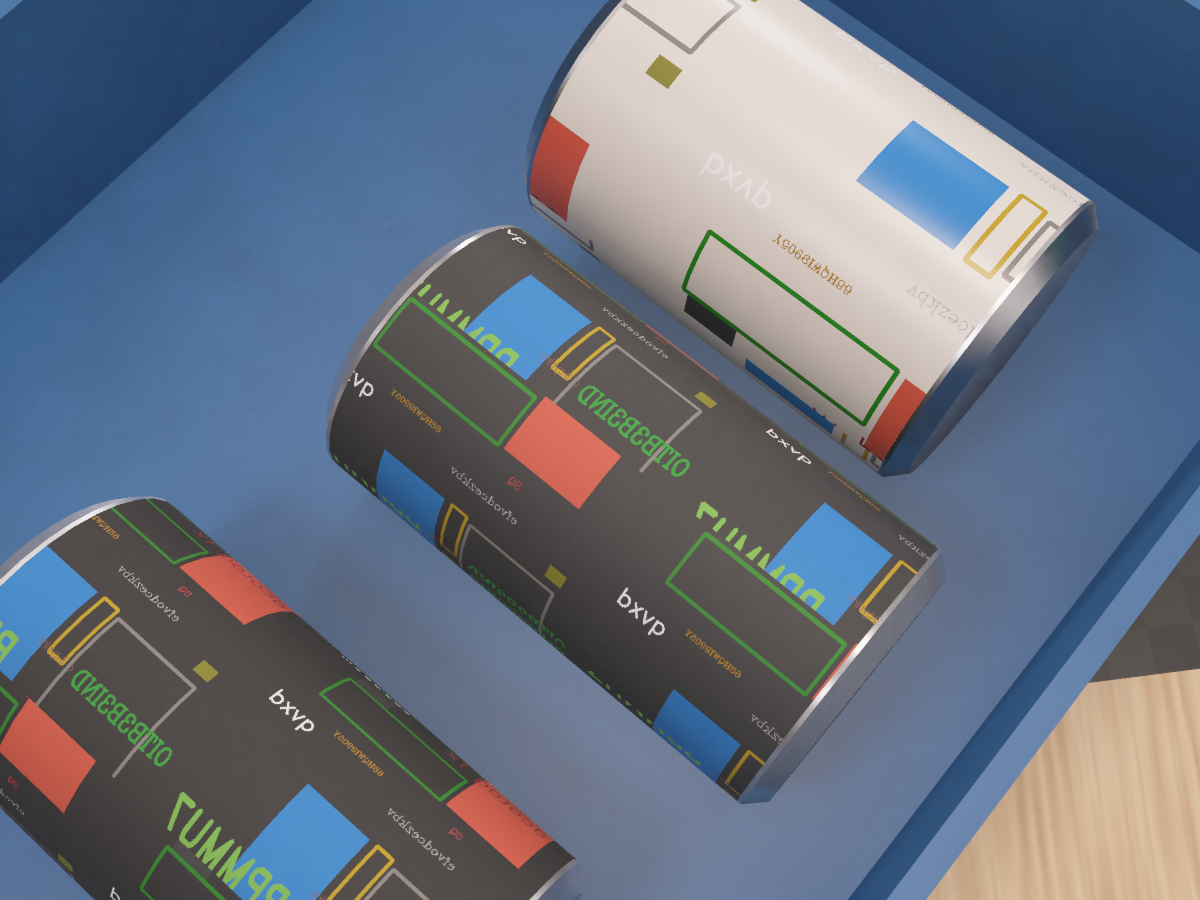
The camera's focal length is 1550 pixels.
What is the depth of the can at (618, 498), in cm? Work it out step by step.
True size ≈ 12.1 cm
Endpoints: (378, 307), (858, 690)
Size in pixels = √((858 − 378)² + (690 − 307)²) = 614 px
Depth = focal length × true size / size in pixels = 1550 × 12.1 / 614 = 30.5 cm
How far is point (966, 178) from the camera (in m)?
0.314
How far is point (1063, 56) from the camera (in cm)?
37.0
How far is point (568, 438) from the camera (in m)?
0.302
